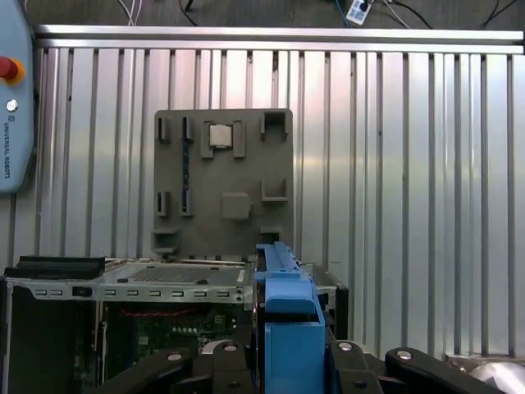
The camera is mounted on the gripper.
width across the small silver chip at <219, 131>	3.1 centimeters
